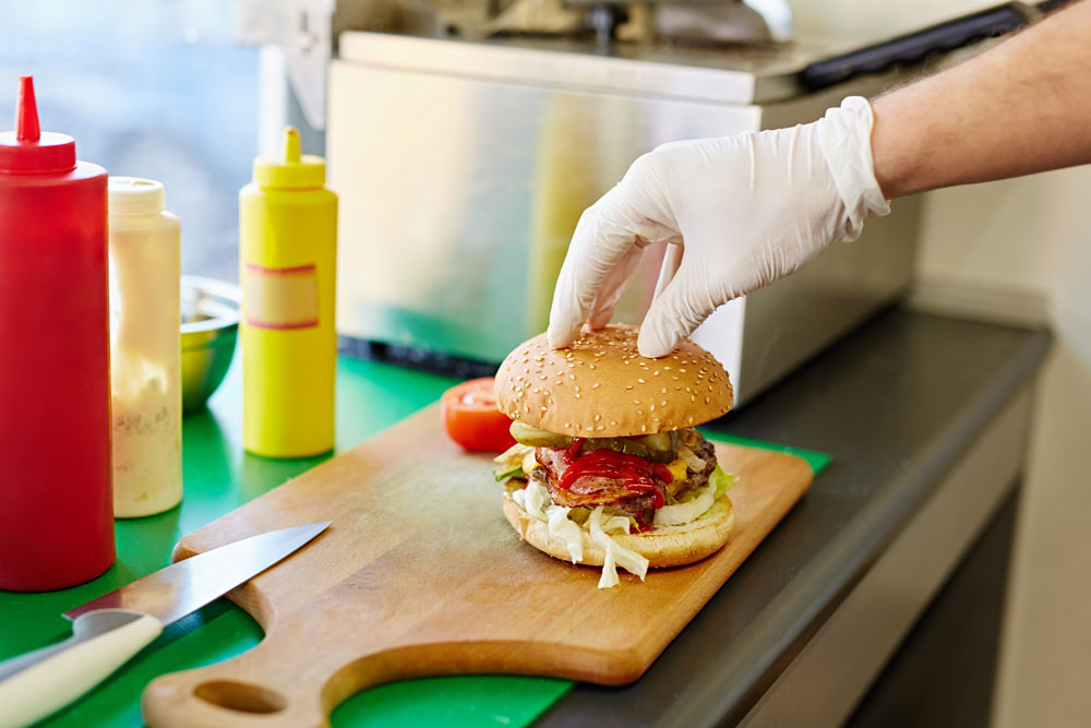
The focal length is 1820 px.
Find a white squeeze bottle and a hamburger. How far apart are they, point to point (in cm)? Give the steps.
White squeeze bottle: at (144, 347), depth ≈ 93.6 cm
Hamburger: at (614, 451), depth ≈ 94.0 cm
Difference in the image plane ≈ 24.7 cm
Depth difference = 94.0 - 93.6 = 0.4 cm
Total distance = √(difference in the image plane² + depth difference²) = √(24.7² + 0.4²) = 24.7 cm
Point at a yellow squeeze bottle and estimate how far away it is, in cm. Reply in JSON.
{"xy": [288, 303], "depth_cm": 102.3}
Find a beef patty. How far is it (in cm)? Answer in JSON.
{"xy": [618, 487], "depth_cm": 92.4}
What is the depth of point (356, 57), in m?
1.205
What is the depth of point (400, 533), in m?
0.950
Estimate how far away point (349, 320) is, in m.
1.252
